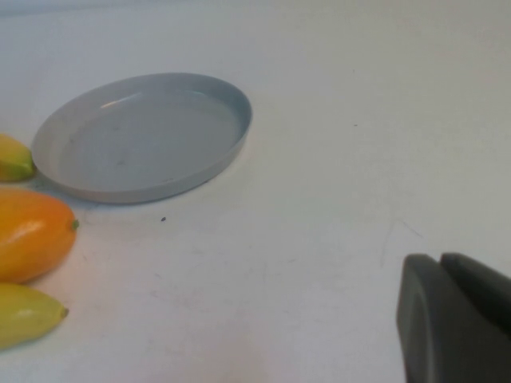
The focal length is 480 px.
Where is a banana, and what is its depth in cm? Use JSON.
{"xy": [30, 313], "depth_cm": 26.6}
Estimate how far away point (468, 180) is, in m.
0.355
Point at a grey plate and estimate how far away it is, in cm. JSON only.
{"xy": [140, 139], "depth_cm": 43.4}
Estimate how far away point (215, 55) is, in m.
0.561
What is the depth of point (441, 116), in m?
0.421
